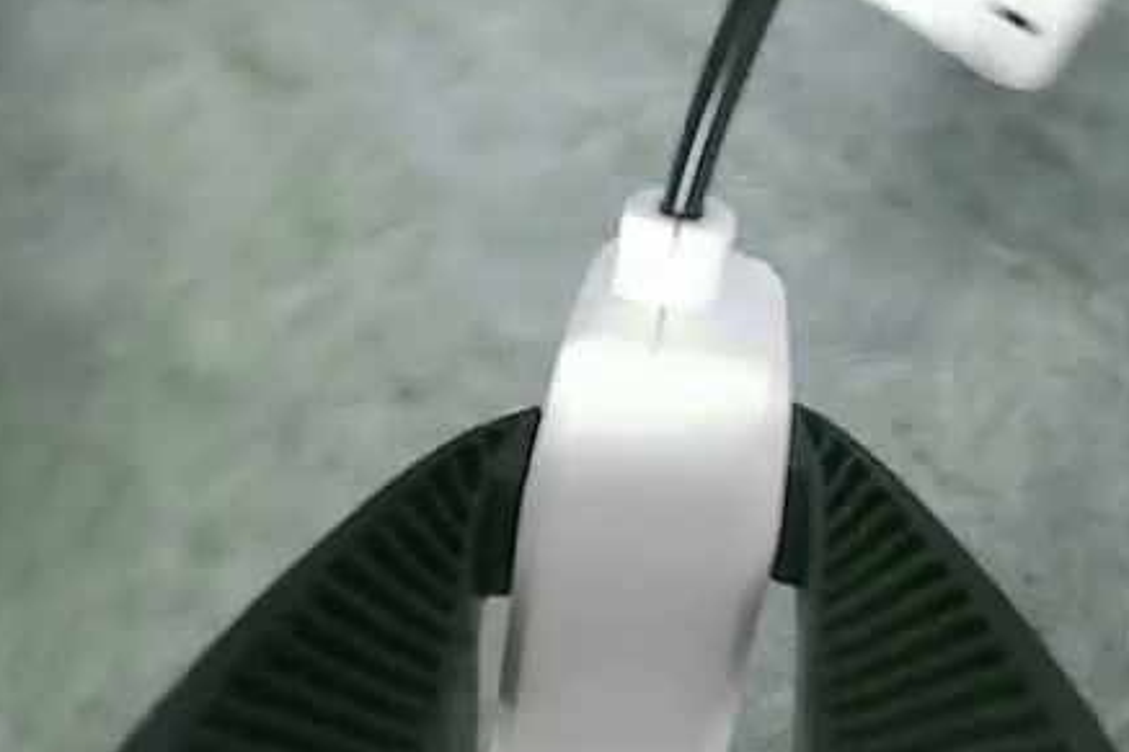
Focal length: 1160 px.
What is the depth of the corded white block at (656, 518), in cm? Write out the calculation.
Real span ≈ 2.6 cm
Edges: (523, 494), (779, 542)
Span in pixels = √((779 - 523)² + (542 - 494)²) = 260 px
Distance = focal length × real span / span in pixels = 1160 × 2.6 / 260 = 11.6 cm
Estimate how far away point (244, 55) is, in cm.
19.8
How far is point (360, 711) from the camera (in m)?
0.085
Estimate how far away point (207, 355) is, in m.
0.214
